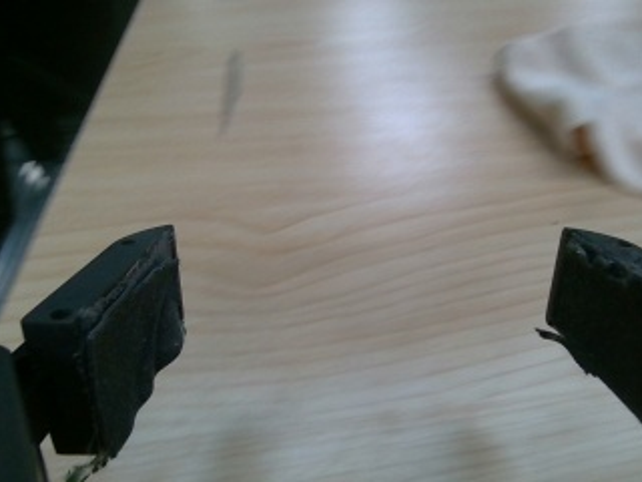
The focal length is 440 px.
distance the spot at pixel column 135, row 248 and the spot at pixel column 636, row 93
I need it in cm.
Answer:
Roughly 22.0 cm in a straight line.
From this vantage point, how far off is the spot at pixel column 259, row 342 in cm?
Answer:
The camera is 13.1 cm from the spot at pixel column 259, row 342.
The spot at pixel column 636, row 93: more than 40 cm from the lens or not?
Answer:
no
